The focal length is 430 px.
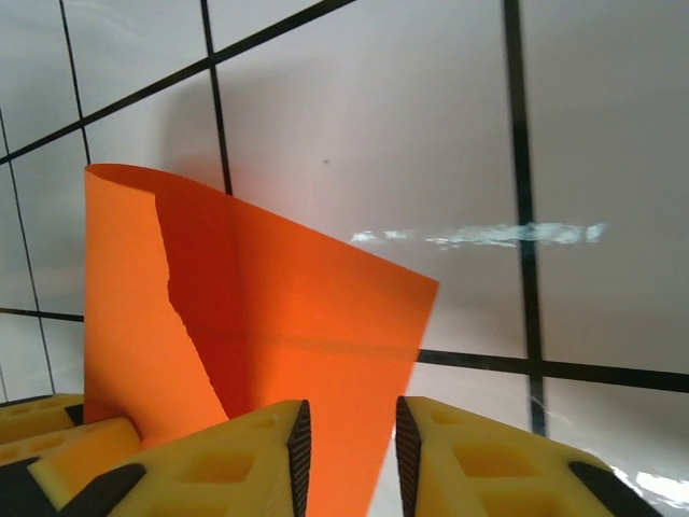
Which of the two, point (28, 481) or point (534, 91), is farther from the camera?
point (28, 481)

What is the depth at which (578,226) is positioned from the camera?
9.2cm

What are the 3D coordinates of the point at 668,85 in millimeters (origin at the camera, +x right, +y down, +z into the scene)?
(62, -34, 80)

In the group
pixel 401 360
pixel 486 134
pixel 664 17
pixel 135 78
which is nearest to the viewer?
pixel 664 17

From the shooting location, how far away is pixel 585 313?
94mm

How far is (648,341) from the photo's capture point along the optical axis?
88 mm

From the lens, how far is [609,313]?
0.09m

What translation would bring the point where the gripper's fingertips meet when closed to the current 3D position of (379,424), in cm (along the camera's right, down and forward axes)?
(0.9, 1.6, 3.8)

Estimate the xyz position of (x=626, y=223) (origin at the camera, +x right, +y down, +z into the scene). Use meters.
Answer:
(0.058, -0.008, 0.087)

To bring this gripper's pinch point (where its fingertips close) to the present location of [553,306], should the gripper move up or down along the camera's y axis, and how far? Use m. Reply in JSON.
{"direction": "up", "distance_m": 0.024}

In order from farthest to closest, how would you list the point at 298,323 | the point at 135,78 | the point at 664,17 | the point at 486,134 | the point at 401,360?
the point at 135,78
the point at 298,323
the point at 401,360
the point at 486,134
the point at 664,17

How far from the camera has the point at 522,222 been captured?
3.88 inches

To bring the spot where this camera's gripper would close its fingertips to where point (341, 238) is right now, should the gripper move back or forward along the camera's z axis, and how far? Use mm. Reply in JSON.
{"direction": "forward", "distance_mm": 35}

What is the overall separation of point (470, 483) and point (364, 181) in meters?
0.08

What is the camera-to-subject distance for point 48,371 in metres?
0.28

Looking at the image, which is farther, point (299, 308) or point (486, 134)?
point (299, 308)

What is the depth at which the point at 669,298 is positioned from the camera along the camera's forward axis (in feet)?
0.28

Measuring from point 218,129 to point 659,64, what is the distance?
12.8 centimetres

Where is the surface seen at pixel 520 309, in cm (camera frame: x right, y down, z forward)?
(4.2, 1.1, 10.2)

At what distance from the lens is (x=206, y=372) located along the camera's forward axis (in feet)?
0.54

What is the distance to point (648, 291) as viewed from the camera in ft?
0.28

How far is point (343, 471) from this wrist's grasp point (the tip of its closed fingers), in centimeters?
6.1

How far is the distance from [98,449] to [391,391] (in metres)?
0.11

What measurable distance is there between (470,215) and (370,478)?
90 millimetres

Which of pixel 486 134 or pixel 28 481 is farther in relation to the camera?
pixel 28 481

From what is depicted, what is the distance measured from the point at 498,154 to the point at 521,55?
22mm

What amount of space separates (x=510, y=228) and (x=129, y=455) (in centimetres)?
16.2
